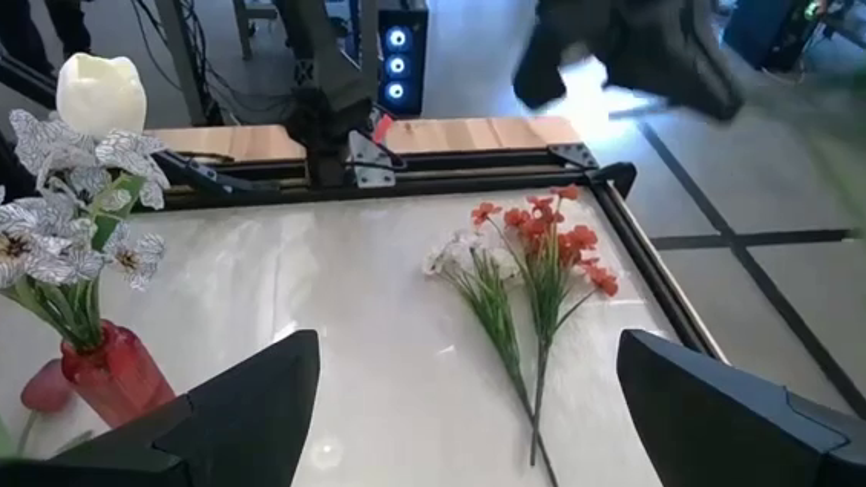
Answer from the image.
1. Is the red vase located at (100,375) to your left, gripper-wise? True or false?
True.
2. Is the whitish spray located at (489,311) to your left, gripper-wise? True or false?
False.
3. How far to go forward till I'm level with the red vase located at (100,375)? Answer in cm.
20.3 centimeters.
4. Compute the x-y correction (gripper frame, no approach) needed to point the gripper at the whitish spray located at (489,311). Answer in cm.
4.8 centimeters right, 17.2 centimeters down.
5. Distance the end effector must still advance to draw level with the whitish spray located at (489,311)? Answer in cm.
38.6 centimeters.
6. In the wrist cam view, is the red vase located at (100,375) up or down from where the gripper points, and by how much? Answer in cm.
13.6 centimeters down.
